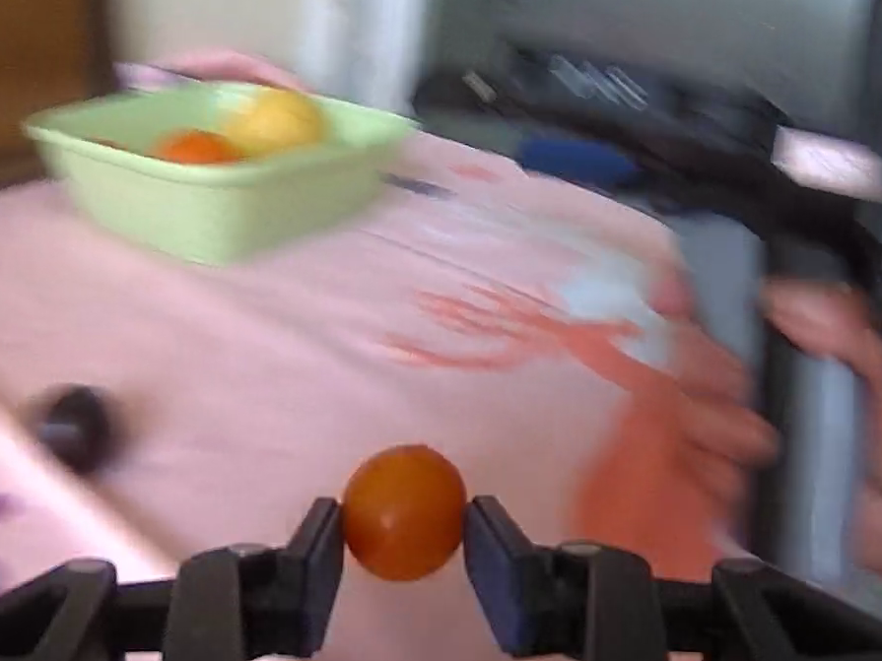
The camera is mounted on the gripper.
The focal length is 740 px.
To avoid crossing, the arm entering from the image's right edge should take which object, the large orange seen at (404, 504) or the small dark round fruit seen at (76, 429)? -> the large orange
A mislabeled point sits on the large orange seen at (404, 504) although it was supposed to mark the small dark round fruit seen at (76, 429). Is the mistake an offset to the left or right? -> right
